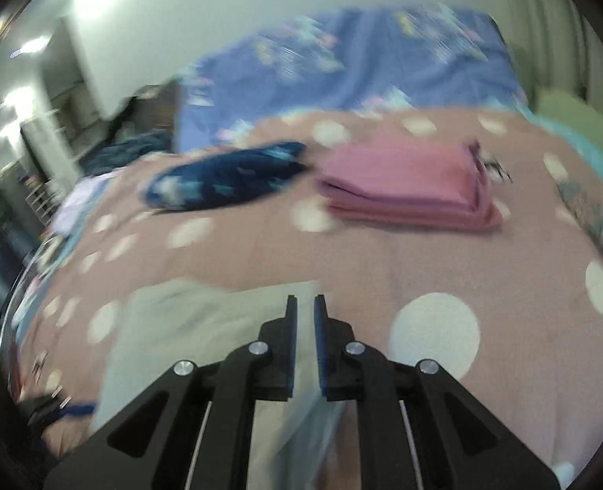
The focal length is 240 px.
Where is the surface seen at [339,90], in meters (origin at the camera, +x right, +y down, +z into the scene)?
(0.137, -0.567, 0.742)

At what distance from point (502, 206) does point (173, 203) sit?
58.2 cm

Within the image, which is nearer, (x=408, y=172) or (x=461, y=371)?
(x=461, y=371)

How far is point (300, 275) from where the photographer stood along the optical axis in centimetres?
22.2

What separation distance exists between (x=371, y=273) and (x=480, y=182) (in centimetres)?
14.2

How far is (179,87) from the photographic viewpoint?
0.891 metres

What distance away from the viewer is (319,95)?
76.8 centimetres

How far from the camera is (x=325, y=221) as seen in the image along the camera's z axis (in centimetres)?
26.0

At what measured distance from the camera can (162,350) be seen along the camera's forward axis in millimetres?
171

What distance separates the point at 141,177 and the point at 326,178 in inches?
28.99

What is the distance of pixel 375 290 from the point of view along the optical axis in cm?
18.2

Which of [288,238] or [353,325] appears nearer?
[353,325]

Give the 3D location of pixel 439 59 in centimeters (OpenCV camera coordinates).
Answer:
(51.1, -68.5, 57.6)

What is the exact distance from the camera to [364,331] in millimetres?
163

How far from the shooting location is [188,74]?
86.1 centimetres

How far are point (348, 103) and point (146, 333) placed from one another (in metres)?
0.881
